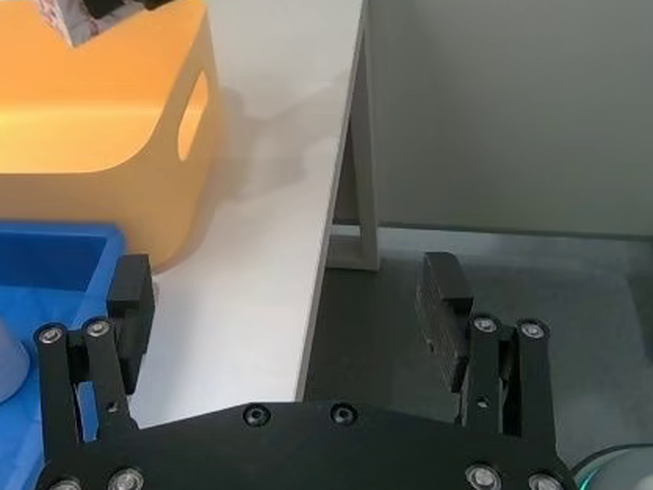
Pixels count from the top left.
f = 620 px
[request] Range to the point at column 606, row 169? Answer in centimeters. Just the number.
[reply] 105.6
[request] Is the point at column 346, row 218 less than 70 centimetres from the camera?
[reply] No
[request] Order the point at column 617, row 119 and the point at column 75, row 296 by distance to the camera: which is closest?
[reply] point at column 75, row 296
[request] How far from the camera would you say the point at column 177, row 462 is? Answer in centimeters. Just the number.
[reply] 11.8
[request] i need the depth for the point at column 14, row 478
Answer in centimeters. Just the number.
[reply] 29.0
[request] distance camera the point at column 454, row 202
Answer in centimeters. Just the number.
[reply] 114.6
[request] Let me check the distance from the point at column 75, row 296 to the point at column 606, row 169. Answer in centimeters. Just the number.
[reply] 90.5
